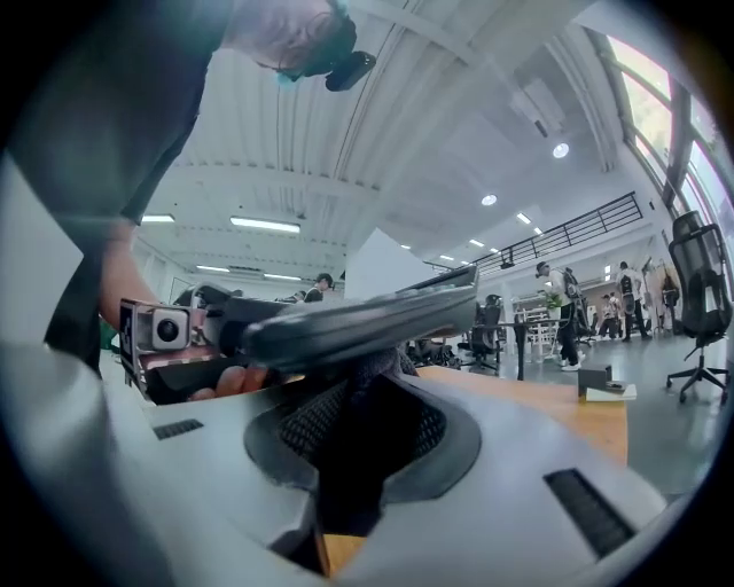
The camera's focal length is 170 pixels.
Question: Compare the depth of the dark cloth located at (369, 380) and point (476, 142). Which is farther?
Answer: point (476, 142)

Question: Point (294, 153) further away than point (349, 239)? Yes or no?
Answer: no

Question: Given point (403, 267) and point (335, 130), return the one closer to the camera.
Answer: point (335, 130)

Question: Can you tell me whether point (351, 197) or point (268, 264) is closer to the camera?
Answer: point (351, 197)

